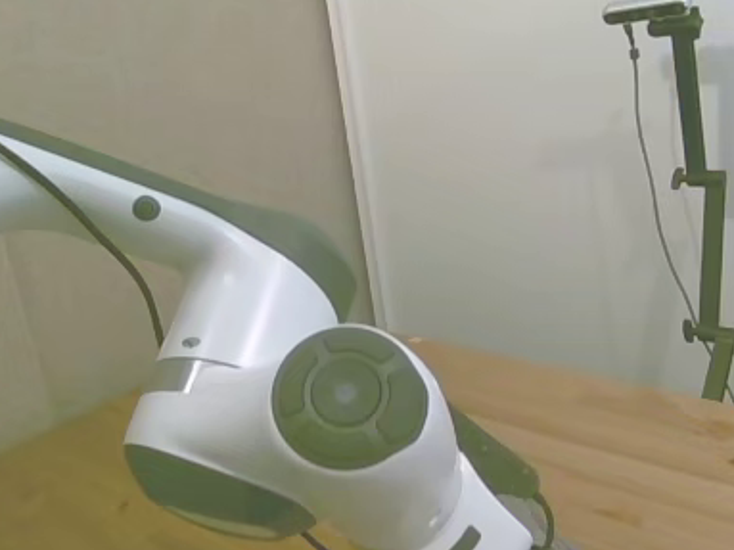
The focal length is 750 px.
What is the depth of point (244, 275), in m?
0.420
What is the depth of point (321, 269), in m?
0.438
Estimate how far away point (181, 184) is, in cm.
42.2
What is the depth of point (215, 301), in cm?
41.4
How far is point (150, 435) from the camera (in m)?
0.378
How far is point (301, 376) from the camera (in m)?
0.344
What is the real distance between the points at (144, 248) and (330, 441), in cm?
17.4
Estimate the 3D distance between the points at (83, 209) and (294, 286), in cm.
11.8
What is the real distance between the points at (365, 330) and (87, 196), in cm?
16.3
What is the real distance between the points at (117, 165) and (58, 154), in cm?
3.0
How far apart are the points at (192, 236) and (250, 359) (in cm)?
7.9
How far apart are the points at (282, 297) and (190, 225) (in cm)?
6.6
